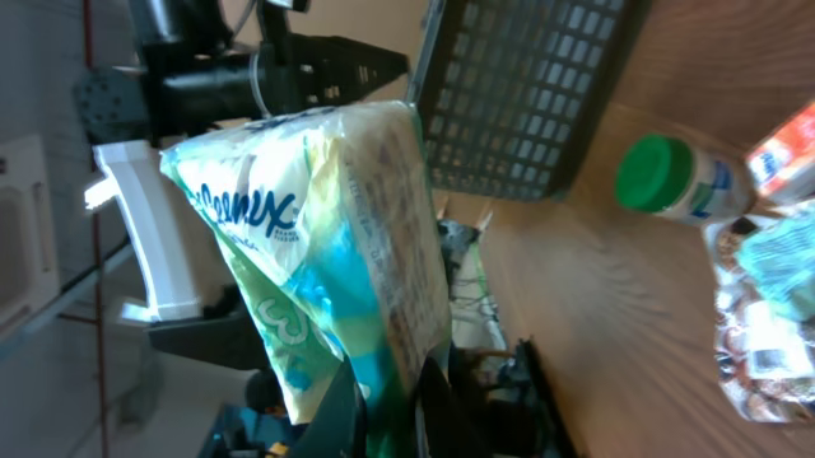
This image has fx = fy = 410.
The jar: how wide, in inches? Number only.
2.4
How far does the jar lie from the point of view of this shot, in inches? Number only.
12.8
